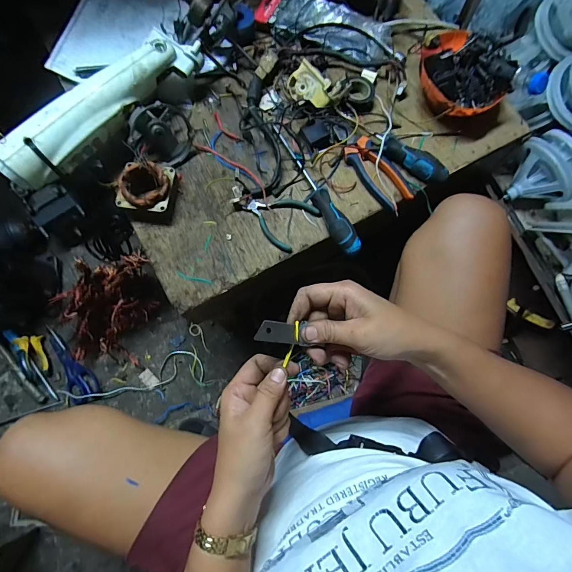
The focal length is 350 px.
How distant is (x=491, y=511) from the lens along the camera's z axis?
0.697 feet

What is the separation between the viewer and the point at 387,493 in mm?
248

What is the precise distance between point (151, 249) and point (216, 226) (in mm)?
102

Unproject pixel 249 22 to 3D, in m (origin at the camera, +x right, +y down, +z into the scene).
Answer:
(-0.062, -0.446, 0.606)

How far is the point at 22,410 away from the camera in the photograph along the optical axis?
2.546ft

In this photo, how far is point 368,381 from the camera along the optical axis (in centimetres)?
53.1

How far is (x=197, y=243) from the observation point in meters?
0.535

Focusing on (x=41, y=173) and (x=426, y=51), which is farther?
(x=426, y=51)

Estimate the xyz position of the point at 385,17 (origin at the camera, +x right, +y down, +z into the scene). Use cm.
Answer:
(17.8, -47.7, 63.4)

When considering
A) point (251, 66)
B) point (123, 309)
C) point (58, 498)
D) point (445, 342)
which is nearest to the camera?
point (445, 342)

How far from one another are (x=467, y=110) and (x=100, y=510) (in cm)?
74.2

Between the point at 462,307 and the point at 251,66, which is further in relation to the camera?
the point at 251,66

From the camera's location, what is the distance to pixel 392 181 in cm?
55.4

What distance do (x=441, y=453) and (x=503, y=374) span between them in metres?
0.104

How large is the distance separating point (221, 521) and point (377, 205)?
0.461m

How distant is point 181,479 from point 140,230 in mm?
358

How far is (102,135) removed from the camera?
0.518 m

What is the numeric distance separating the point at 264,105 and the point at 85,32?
298mm

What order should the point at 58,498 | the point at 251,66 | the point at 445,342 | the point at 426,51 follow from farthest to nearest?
the point at 251,66, the point at 426,51, the point at 58,498, the point at 445,342

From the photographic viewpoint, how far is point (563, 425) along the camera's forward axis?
0.307m

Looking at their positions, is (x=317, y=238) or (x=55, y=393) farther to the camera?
(x=55, y=393)

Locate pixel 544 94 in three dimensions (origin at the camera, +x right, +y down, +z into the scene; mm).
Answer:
(467, -345, 632)

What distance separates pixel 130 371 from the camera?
31.53 inches
